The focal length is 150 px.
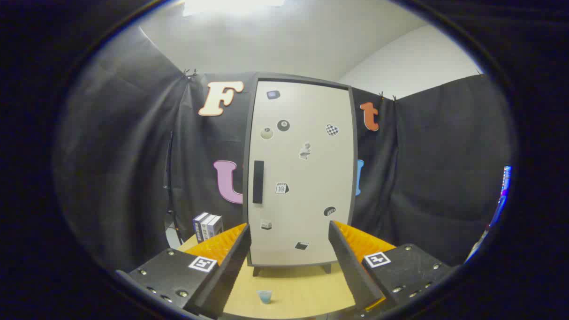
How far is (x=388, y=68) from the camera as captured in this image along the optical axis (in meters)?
1.086

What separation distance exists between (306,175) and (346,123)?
0.271m

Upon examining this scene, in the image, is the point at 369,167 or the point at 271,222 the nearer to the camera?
the point at 271,222

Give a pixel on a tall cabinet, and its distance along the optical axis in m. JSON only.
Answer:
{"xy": [301, 172], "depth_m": 0.505}

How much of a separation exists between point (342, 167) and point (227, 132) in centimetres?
75.2

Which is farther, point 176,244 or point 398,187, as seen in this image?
point 398,187

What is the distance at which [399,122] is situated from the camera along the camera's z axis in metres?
1.046

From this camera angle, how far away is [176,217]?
0.837 m

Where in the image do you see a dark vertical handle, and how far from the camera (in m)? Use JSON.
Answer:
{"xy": [258, 182], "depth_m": 0.482}

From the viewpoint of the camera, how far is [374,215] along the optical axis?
108.7 centimetres

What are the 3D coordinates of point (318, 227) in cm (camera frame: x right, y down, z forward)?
(12.3, 28.2, 49.9)

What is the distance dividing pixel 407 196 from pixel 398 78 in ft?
4.270

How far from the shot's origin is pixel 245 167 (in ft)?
1.606

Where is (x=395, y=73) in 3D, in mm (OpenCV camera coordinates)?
(1124, -1043, 1018)

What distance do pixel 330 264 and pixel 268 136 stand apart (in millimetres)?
717

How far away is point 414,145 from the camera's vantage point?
898 mm

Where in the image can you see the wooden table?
[305, 290]

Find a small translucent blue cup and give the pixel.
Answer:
(264, 296)

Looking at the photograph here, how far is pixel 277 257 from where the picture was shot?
0.487m

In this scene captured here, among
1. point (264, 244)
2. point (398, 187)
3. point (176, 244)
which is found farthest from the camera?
point (398, 187)

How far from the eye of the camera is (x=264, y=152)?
1.644 feet
